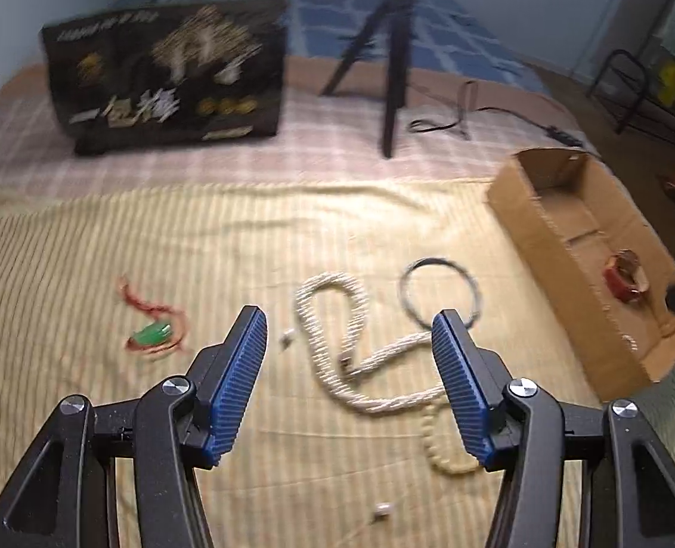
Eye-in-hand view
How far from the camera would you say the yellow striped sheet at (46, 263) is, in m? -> Seen from the camera, the yellow striped sheet at (46, 263) lies at a depth of 0.232 meters.
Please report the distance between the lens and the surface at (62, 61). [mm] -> In this image, the depth of the surface at (62, 61) is roughly 217 millimeters.
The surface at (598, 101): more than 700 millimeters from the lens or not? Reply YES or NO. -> YES.
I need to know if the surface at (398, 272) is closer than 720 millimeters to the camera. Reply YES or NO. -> YES.
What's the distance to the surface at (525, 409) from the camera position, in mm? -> In this image, the depth of the surface at (525, 409) is roughly 70 millimeters.
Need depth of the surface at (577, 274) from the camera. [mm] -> The surface at (577, 274) has a depth from the camera of 256 millimeters.
